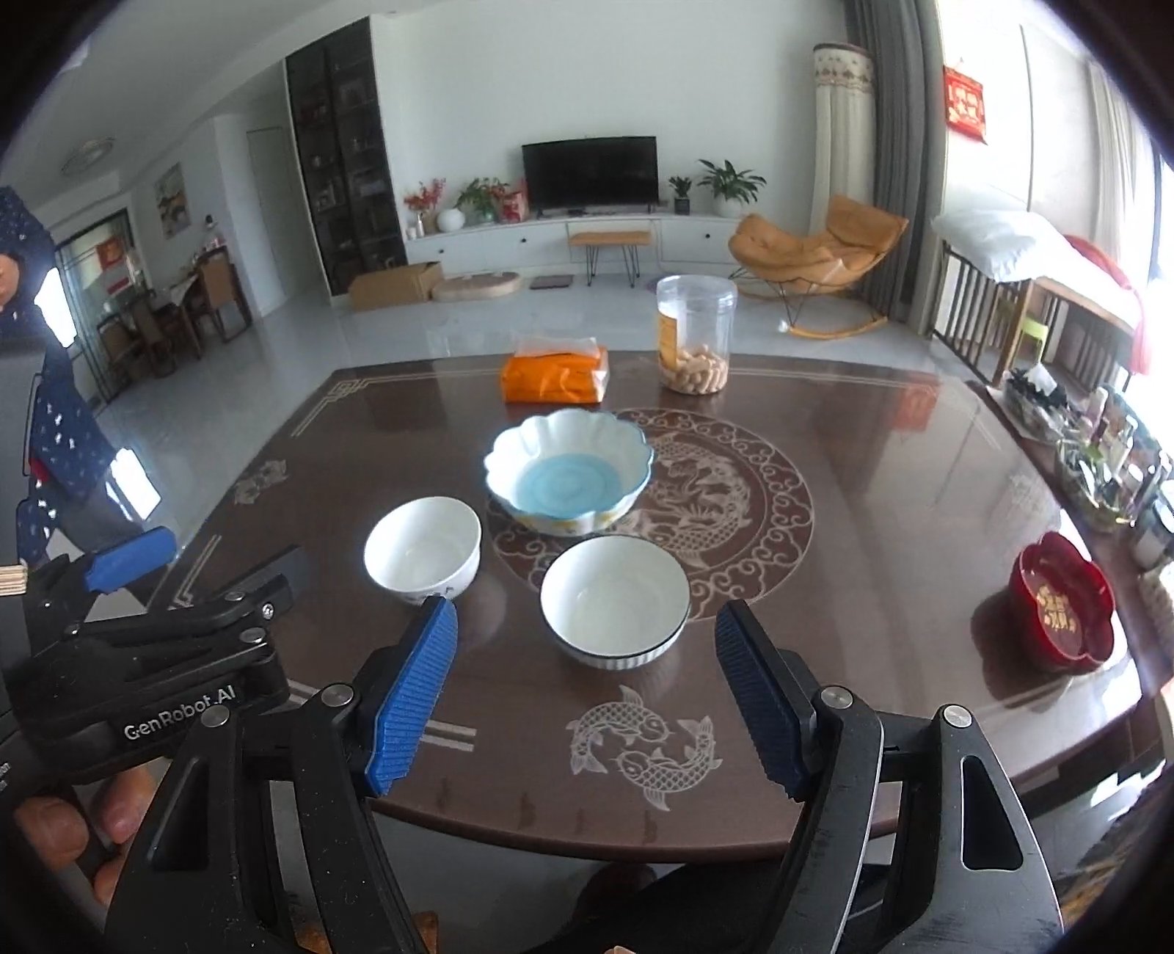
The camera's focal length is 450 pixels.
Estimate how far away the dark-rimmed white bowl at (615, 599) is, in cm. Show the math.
Actual size ≈ 11.1 cm
Opposite edges: (556, 637), (678, 563)
Apparent size = √((678 − 556)² + (637 − 563)²) = 143 px
Depth = focal length × actual size / apparent size = 450 × 11.1 / 143 = 34.9 cm
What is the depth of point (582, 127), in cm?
224.2
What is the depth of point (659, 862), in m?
0.233
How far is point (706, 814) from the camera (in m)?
0.246
